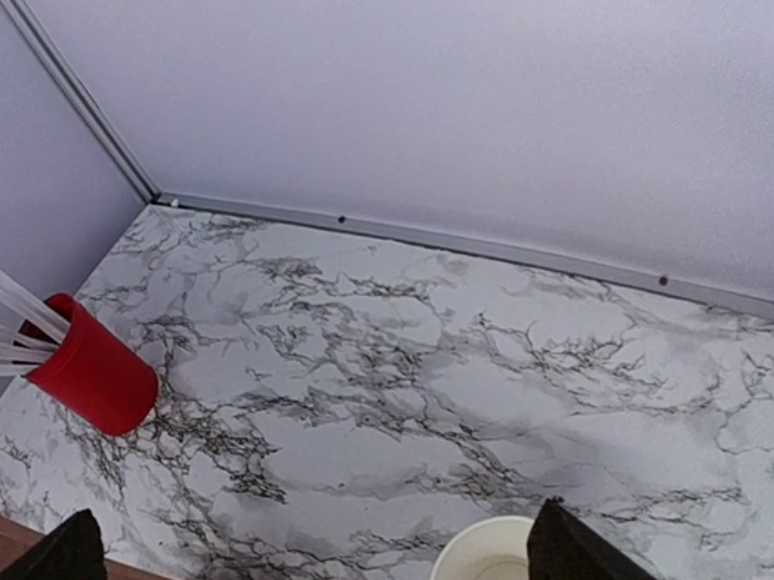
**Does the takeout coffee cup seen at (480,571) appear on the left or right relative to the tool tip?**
Should be right.

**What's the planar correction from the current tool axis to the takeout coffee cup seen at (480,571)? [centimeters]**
Move the gripper 11.6 centimeters to the right and 22.3 centimeters down.

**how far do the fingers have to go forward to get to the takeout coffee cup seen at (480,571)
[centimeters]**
12.5 centimeters.

